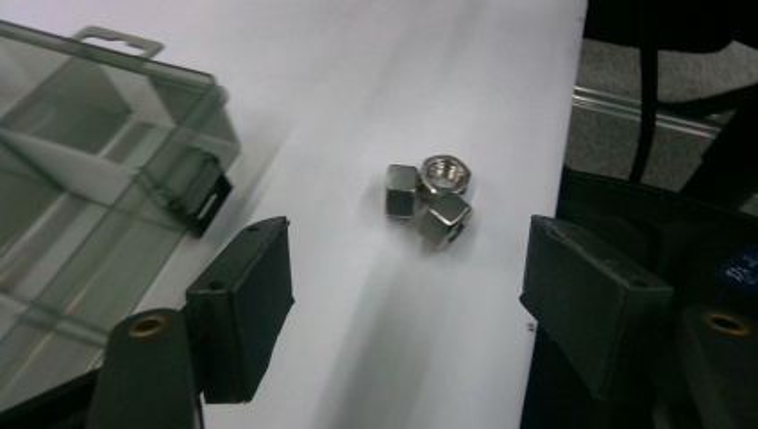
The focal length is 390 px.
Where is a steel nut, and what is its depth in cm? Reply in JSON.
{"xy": [446, 217], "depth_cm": 14.6}
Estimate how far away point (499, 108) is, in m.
0.20
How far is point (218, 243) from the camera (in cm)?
16.1
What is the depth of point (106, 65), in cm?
16.5
